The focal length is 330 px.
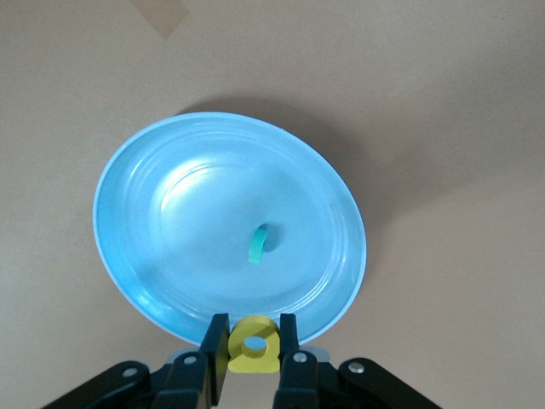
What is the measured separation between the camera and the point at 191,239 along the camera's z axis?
0.850 ft

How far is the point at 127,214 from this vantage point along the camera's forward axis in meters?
0.25

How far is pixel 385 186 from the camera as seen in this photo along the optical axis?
0.730 feet

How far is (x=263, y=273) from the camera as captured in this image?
26.4 centimetres

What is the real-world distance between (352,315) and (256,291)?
8.2 cm

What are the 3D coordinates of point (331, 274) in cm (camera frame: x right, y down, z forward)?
(4.2, 5.0, 24.8)

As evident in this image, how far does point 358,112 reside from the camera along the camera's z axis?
205 mm

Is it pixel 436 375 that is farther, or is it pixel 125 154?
pixel 436 375

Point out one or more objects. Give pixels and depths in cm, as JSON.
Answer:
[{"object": "blue plate", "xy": [196, 213], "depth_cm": 24.8}]

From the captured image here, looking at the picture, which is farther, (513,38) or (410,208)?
(410,208)

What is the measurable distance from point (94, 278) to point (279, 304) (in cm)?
17.0

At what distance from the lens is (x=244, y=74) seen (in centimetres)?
20.5

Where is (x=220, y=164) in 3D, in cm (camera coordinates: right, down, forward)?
(-3.8, -3.0, 22.8)

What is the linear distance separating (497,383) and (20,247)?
438 mm

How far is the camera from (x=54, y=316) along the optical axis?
0.33 metres

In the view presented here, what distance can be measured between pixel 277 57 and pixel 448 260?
0.605 feet

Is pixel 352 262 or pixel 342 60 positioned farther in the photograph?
pixel 352 262

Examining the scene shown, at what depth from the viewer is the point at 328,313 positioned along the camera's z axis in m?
0.25
